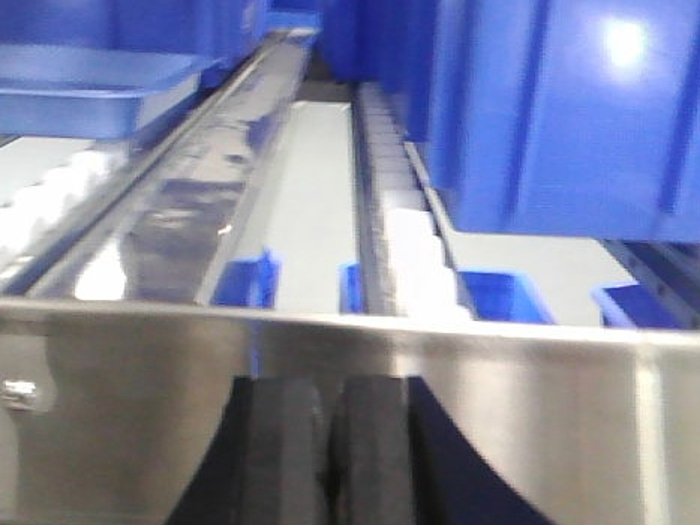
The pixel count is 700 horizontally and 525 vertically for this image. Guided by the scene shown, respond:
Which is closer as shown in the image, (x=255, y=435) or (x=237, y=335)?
(x=255, y=435)

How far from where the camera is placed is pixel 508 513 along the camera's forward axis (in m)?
0.081

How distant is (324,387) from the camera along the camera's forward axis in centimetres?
20.3

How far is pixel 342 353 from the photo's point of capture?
0.203 meters

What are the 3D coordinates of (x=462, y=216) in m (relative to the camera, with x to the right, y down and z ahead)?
(0.052, -0.021, 0.343)

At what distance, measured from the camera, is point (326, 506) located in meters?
0.089

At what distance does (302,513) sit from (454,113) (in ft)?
0.891

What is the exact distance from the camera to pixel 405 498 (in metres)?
0.089

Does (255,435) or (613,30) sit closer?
(255,435)

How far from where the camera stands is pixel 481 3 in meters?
0.293

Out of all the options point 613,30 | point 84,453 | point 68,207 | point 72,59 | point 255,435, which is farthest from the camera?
point 72,59

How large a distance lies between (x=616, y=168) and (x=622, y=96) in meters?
0.029

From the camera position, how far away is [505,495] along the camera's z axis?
0.278ft

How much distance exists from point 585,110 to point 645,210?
4.8 cm

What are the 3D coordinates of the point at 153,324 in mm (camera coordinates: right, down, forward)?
(-52, 16, 195)

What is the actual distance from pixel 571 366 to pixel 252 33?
676mm

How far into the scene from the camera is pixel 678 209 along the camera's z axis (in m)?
0.298

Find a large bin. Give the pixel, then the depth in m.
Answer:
(610, 57), 0.289 m
